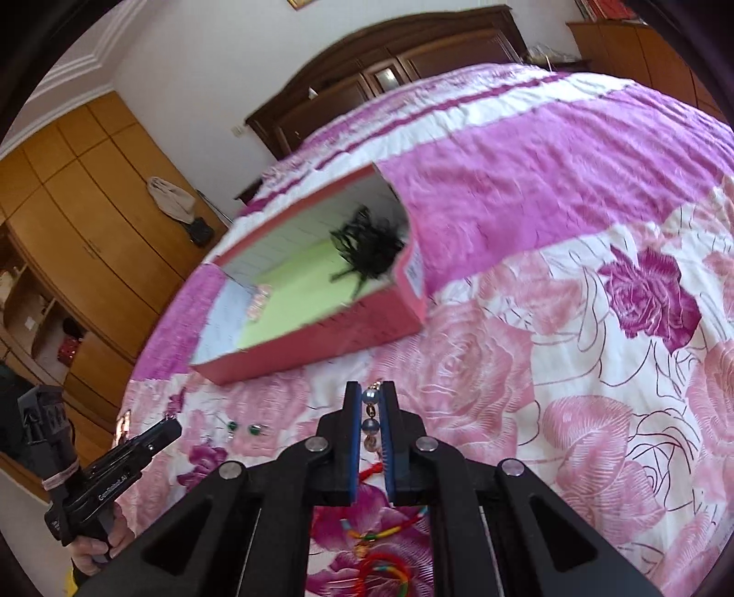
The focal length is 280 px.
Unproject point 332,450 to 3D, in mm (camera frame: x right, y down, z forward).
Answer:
(-10, 38, 75)

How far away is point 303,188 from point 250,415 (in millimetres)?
617

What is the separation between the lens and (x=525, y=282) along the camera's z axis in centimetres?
17.3

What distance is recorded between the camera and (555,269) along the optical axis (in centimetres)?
16.5

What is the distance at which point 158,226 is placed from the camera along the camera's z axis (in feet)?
5.550

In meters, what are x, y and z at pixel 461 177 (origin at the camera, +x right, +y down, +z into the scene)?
(0.112, -0.169, 0.293)

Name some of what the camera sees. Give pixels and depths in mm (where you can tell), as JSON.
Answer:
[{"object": "box", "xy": [321, 340], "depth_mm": 213}, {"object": "beaded chain", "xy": [370, 416]}]

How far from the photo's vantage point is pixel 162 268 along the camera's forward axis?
5.615 ft

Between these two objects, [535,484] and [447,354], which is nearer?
[535,484]

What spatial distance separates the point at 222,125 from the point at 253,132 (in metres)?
0.291

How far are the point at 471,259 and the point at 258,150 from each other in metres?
2.257

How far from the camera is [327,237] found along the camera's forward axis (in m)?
0.329

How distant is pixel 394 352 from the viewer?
0.671 feet

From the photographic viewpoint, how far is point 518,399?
0.130 meters

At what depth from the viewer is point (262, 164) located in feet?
6.272

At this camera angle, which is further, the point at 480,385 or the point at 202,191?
the point at 202,191

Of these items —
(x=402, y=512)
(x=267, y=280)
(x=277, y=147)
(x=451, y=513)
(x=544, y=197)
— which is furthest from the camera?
(x=277, y=147)
